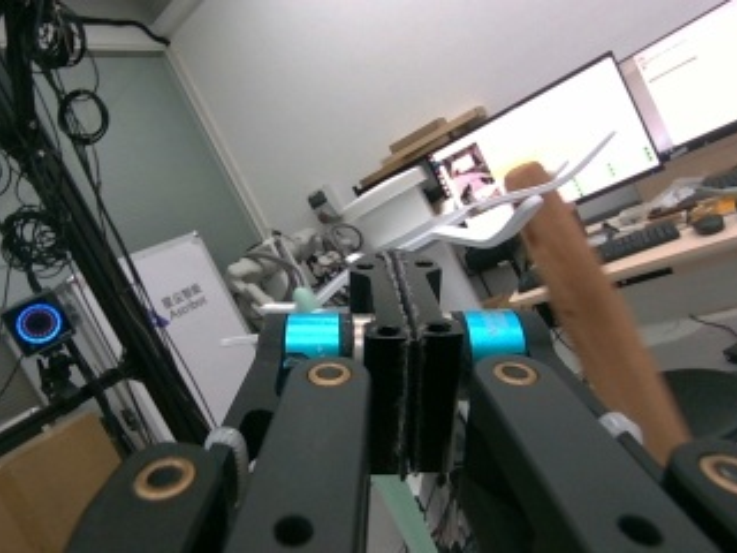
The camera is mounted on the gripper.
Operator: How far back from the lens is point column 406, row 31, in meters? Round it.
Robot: ~2.84 meters
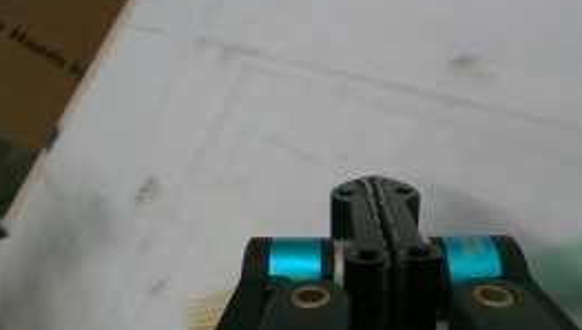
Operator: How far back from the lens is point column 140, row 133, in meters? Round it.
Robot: ~0.26 meters
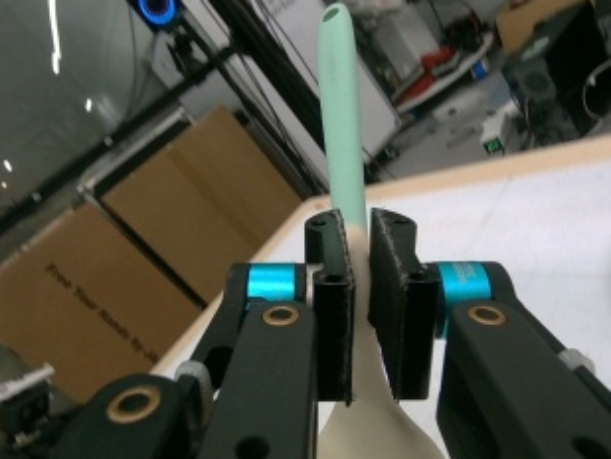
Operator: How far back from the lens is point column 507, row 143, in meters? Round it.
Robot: ~1.67 meters
